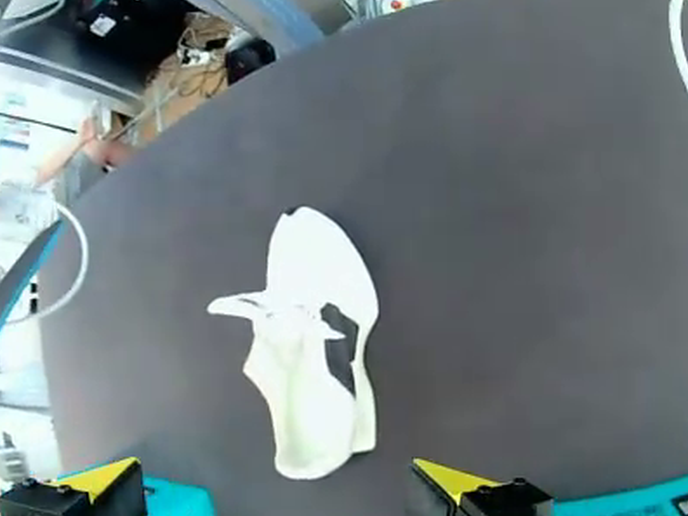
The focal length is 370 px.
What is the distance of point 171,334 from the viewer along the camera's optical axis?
0.53 metres

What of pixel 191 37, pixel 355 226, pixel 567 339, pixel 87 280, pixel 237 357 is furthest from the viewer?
pixel 191 37

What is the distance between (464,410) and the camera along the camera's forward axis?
35.2 centimetres

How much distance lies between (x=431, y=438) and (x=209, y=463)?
0.35 metres

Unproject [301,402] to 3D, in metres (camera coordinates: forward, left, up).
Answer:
(0.322, 0.038, -0.133)

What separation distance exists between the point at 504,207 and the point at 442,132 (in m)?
0.11

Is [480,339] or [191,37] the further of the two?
[191,37]

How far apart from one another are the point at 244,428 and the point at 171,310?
227mm

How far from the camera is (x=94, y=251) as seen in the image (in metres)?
0.67

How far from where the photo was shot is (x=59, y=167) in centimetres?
118.6

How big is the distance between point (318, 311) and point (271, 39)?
0.79 meters

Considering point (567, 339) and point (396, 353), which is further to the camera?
point (396, 353)

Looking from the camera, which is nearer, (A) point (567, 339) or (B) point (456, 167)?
(A) point (567, 339)

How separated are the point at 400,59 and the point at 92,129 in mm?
1348

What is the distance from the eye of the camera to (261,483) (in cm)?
43.2

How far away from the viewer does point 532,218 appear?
354mm

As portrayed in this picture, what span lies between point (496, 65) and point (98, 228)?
30.91 inches

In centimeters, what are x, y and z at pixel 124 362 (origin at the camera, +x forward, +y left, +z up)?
(58.1, 41.0, -18.6)

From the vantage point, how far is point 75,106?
1520 millimetres

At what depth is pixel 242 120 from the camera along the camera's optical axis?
0.53 metres

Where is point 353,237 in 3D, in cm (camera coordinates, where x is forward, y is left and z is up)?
(43.1, -1.1, 2.4)

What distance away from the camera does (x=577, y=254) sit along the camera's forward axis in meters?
0.33

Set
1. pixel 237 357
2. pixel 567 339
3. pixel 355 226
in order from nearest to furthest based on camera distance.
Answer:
pixel 567 339, pixel 355 226, pixel 237 357
